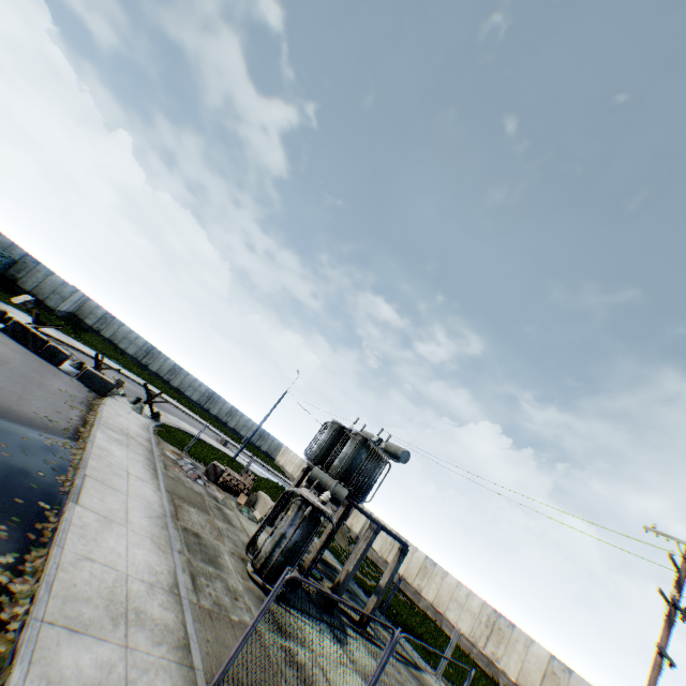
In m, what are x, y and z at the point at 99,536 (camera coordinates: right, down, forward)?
(-5.34, 4.24, 7.52)

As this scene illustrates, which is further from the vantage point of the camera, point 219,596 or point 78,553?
point 219,596

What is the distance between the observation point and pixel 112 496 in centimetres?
949

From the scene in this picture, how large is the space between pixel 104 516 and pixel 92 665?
426 cm

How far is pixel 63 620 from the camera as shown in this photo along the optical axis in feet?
16.8

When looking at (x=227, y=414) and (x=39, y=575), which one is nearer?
(x=39, y=575)

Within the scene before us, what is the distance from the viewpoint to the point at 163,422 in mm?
22609

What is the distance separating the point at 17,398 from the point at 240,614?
10227 millimetres

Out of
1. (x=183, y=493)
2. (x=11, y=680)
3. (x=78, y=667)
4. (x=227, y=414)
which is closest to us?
(x=11, y=680)

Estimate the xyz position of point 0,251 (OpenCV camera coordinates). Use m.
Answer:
(-27.52, -7.36, 27.56)

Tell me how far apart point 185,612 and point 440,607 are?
28505 mm

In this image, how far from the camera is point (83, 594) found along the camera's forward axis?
19.0ft

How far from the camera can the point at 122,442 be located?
46.8ft

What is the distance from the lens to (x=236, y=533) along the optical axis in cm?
1383

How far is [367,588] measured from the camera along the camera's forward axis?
848 inches

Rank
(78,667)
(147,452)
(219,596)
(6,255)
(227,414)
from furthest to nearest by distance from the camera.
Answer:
(227,414) > (6,255) > (147,452) > (219,596) > (78,667)

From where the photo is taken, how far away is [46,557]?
609 cm

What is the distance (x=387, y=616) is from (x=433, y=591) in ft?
45.8

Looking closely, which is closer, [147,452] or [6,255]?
[147,452]

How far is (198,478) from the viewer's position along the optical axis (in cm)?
1730

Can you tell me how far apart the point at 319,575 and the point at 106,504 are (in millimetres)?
10927

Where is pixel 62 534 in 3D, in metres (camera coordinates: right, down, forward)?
(-5.54, 3.78, 6.78)

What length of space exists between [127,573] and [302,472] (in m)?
12.9
